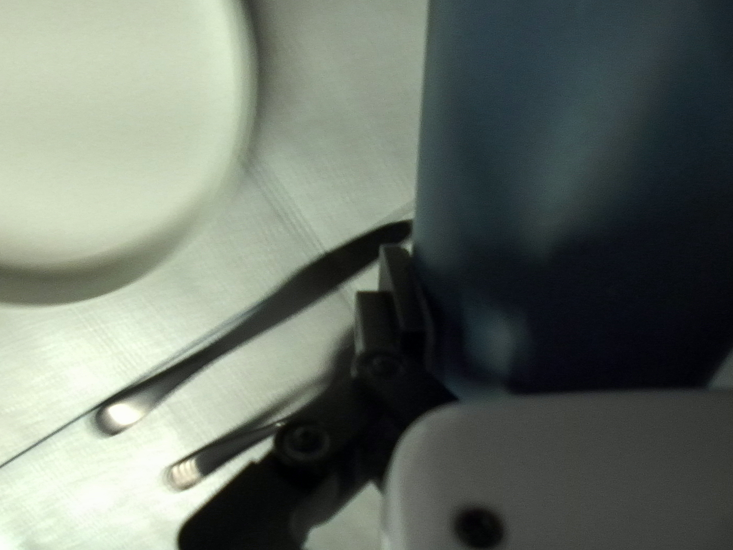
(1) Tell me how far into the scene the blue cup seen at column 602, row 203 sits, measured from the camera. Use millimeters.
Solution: 106 millimeters
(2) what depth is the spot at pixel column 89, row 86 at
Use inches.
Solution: 10.8 inches
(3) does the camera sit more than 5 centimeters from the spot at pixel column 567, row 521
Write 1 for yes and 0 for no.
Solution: 1
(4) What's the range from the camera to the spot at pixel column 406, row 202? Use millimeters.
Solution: 322 millimeters
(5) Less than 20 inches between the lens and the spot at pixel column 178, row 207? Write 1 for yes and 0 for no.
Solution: 1
